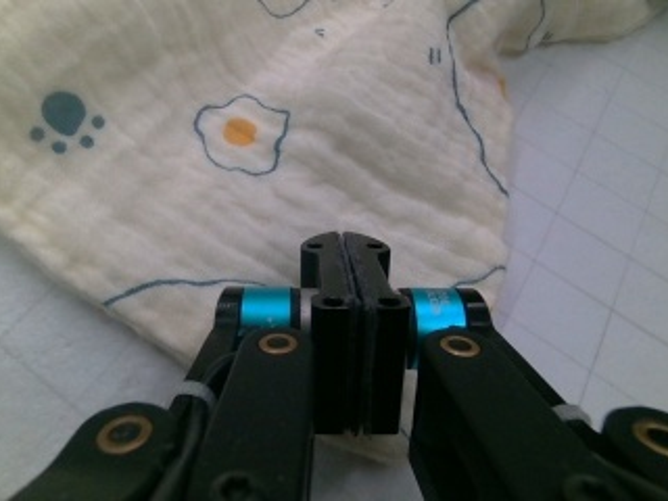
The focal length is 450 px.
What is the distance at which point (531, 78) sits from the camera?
171 mm

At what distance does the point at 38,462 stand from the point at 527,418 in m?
0.090

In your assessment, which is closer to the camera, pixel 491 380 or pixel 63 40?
pixel 491 380

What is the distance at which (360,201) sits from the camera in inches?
4.54

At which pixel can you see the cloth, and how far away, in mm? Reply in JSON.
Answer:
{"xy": [168, 157], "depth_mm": 104}

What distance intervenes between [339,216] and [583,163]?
9.5 cm

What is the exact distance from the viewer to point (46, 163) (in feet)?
0.306

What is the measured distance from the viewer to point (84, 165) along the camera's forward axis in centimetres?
9.5

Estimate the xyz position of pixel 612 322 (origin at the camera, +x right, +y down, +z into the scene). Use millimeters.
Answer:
(76, 20, 131)

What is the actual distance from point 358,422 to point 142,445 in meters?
0.041

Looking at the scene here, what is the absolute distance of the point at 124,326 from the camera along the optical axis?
0.100 metres

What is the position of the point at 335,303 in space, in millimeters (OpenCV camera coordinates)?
(0, 9, 78)

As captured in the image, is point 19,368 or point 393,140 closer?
point 19,368

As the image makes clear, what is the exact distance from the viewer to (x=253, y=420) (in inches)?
2.14

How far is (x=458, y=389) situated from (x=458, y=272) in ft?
0.163

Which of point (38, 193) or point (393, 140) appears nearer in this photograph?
point (38, 193)

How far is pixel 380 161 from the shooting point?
12.0 cm

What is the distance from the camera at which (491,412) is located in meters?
0.059
